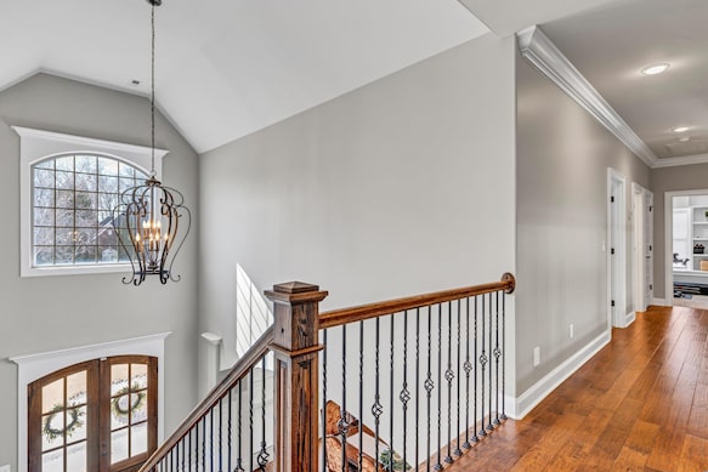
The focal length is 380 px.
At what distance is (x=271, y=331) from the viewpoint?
147 cm

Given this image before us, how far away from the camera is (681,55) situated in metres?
3.06

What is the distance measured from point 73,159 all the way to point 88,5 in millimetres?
2497

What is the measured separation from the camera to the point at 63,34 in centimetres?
418

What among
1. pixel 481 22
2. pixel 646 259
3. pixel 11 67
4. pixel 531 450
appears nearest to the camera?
pixel 531 450

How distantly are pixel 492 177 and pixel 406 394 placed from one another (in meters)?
1.67

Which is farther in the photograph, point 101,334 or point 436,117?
point 101,334

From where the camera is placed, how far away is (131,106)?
5869mm

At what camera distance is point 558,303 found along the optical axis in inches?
128

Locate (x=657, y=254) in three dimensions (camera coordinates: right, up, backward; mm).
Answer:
(5392, -320, -6717)

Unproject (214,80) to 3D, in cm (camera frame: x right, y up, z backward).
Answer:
(-174, 195, -482)

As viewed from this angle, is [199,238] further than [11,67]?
Yes

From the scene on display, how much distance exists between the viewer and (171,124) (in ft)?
20.6

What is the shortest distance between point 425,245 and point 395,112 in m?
1.25

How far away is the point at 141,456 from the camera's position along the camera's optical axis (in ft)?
19.5

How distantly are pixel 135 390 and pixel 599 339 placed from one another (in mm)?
6311

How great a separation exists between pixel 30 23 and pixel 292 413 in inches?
175

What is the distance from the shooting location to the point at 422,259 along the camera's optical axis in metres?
3.26

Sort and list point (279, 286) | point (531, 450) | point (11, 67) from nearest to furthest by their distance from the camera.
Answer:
point (279, 286) < point (531, 450) < point (11, 67)

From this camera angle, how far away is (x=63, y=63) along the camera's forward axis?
486 cm

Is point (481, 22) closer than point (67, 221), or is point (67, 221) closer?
point (481, 22)

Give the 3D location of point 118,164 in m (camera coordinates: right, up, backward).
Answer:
(-3.55, 1.08, -5.86)

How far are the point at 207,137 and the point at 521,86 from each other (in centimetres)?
491
